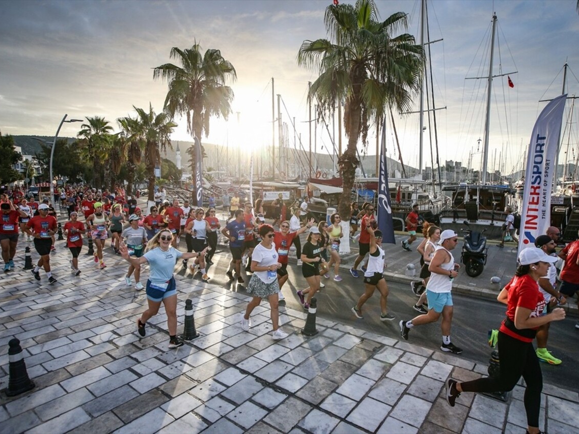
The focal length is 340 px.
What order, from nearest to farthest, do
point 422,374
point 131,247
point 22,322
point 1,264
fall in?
point 422,374, point 22,322, point 131,247, point 1,264

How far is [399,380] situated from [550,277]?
3.26 m

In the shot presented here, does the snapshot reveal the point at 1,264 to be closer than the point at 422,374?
No

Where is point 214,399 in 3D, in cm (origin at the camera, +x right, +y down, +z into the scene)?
(-93, 229, 425)

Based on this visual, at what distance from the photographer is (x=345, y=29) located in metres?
11.7

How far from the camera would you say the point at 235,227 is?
8.72 metres

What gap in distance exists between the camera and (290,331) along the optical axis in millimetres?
6185

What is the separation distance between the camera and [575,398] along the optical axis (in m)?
4.13

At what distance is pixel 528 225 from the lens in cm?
741

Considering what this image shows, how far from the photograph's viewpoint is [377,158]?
34.8 m

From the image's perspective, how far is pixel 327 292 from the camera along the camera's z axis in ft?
28.3

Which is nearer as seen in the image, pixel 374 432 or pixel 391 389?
pixel 374 432

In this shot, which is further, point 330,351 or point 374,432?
point 330,351

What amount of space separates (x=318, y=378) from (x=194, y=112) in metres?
19.1

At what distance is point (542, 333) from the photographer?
502 cm

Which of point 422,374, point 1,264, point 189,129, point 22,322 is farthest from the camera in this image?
point 189,129

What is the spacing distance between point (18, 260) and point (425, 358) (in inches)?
531

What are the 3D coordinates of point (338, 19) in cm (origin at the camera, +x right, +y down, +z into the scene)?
(172, -691, 1165)

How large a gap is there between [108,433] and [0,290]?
722cm

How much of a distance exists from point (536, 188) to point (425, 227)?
253 cm

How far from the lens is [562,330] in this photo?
631cm

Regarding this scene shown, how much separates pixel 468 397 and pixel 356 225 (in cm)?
1237

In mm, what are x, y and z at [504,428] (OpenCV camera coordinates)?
(2386, 2348, 3627)
